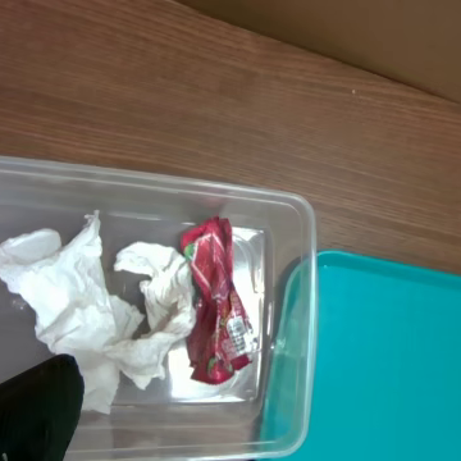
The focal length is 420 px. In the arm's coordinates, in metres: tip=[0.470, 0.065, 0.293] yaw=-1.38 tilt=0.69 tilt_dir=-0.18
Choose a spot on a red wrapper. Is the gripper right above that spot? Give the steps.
Red wrapper: pixel (219, 341)
Where the gripper would land: (191, 325)
Gap right in the image ≈ 0.024 m
Gap up in the image ≈ -0.014 m
Image right, in the arm's axes = (cos(yaw), sin(yaw)) = (cos(-1.38), sin(-1.38)) = (0.190, -0.982)
Image up, in the arm's axes = (-sin(yaw), cos(yaw)) = (0.982, 0.190)
Move = gap right · image right + gap up · image up = 0.024 · (0.190, -0.982) + (-0.014) · (0.982, 0.190) = (-0.009, -0.026) m
Target = tip + move = (0.470, 0.065) + (-0.009, -0.026) = (0.461, 0.039) m
Distance to move = √((-0.009)² + (-0.026)²) = 0.028 m
Lined up (within 0.02 m)? 0.028 ≥ 0.02, so no
